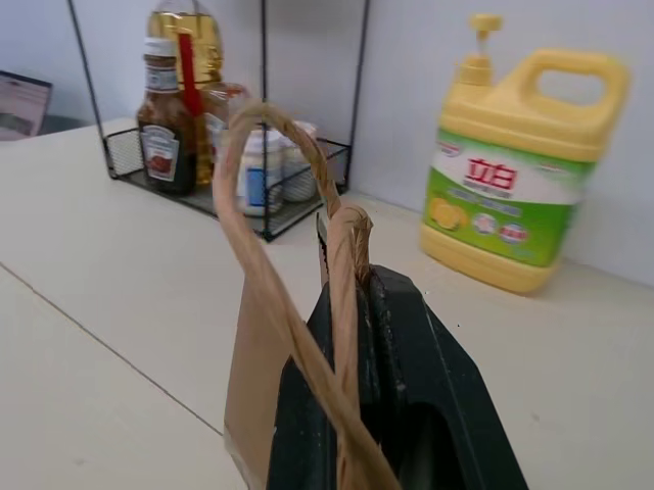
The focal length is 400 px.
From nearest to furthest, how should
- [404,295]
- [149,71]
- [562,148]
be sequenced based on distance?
[404,295]
[562,148]
[149,71]

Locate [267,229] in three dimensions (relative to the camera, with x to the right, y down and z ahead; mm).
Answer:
(-60, -18, 444)

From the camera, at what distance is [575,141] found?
322mm

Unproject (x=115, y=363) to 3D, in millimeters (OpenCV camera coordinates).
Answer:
(-154, 89, 300)

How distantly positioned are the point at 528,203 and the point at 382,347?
0.345m

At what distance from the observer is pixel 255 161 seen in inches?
18.24

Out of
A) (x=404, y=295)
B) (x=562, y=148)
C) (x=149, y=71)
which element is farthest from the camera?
(x=149, y=71)

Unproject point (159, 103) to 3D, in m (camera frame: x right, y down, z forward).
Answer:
(-0.196, -0.172, 0.486)

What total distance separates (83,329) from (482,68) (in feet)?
1.368

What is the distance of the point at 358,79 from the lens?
513 millimetres

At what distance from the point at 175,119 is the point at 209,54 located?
0.313 feet

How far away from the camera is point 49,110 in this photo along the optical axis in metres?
1.023

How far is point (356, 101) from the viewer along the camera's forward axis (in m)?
0.528

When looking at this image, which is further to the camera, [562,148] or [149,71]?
[149,71]

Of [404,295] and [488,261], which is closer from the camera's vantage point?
[404,295]

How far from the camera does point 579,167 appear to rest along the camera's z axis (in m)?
0.330

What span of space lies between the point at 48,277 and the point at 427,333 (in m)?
0.421

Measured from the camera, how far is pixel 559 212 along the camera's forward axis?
35.1 cm

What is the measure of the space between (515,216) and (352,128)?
26.2 cm

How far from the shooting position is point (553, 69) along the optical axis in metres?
0.334

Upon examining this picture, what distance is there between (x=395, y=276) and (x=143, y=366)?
0.275 meters

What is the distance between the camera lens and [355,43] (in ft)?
1.634
